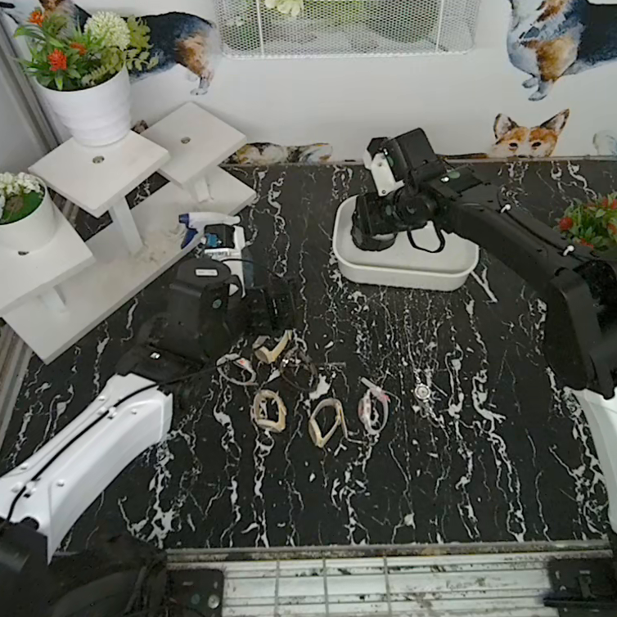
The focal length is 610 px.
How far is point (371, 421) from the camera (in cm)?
89.0
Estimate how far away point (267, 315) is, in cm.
75.8
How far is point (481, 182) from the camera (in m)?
0.757
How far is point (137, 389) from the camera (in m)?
0.577
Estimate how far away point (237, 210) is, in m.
1.171
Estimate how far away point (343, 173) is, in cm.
123.3
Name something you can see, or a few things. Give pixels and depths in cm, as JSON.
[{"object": "small white pot white flowers", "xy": [15, 209], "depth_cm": 85.9}, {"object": "beige slim strap watch", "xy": [322, 439], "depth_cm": 85.9}, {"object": "large white pot red flowers", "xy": [82, 71], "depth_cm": 86.1}, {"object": "white tiered plant stand", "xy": [132, 197], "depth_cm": 119.2}]
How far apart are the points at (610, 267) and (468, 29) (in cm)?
51.1
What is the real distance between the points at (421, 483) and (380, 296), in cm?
30.9
